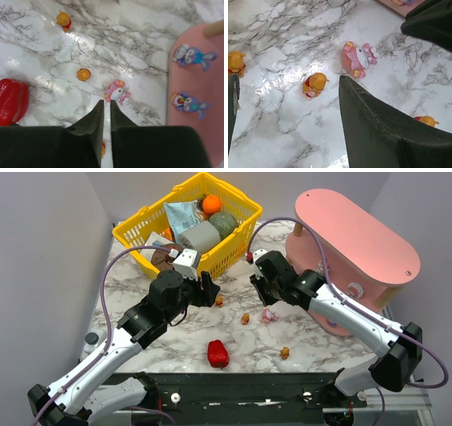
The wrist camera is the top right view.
how far ahead of the gripper tips is the orange toy seen at x=315, y=84 along its axis
1: 12.9 cm 2: 27.2 cm
-> 1
What side-to-side motion aligns the claw with the orange toy seen at x=315, y=84?
1: left: 2.8 cm 2: right: 2.8 cm
-> 2
